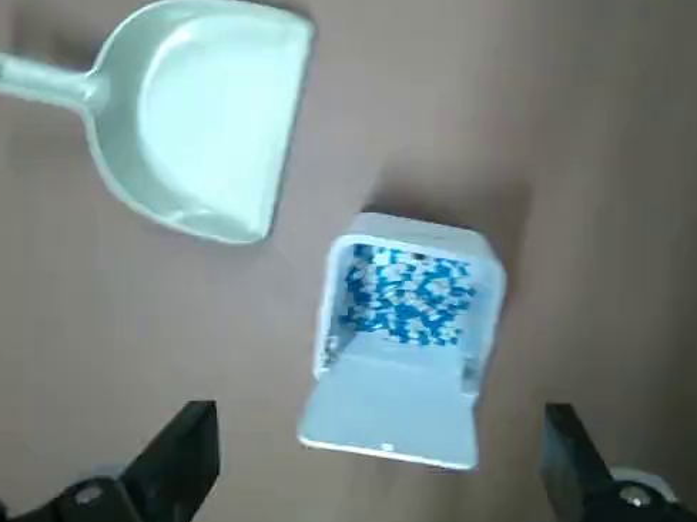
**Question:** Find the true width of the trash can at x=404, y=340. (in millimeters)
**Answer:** 151

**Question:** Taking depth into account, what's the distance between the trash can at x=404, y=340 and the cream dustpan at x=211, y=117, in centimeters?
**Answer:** 30.6

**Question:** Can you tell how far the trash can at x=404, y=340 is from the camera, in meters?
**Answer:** 0.601

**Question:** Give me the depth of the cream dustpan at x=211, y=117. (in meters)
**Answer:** 0.558

